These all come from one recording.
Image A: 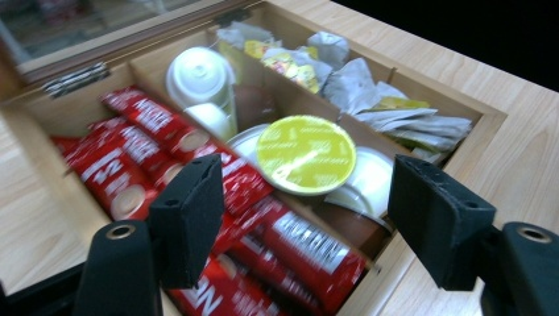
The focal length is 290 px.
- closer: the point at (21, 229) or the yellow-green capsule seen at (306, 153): yellow-green capsule seen at (306, 153)
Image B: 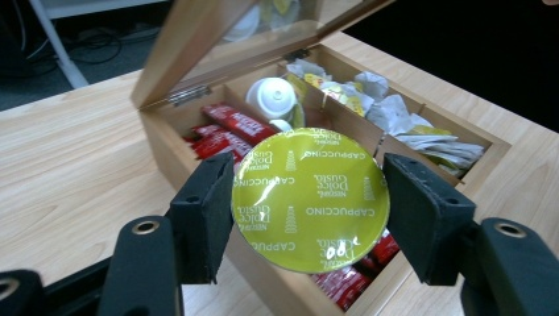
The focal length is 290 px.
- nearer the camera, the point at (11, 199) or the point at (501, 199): point at (11, 199)
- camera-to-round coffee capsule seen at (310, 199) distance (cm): 8
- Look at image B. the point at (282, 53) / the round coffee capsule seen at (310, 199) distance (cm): 26
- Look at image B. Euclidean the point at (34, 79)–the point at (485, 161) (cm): 191
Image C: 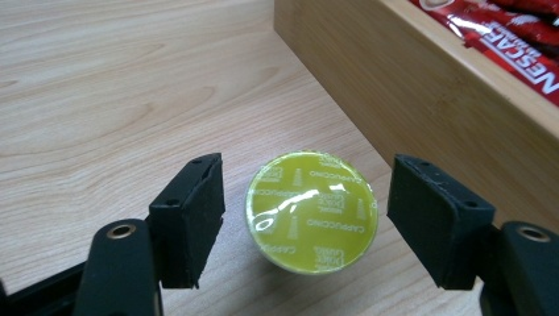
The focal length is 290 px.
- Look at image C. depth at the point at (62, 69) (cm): 20
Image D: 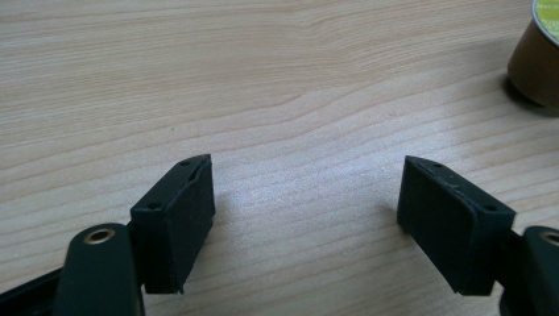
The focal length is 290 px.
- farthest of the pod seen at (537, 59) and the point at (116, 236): pod seen at (537, 59)
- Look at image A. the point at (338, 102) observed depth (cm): 20
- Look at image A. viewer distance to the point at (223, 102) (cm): 22
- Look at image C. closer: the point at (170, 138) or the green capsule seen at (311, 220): green capsule seen at (311, 220)
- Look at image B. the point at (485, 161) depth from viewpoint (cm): 23
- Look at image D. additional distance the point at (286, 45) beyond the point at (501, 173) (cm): 4
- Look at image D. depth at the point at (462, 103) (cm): 13
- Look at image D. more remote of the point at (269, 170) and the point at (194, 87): point at (194, 87)
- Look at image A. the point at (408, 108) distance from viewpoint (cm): 19
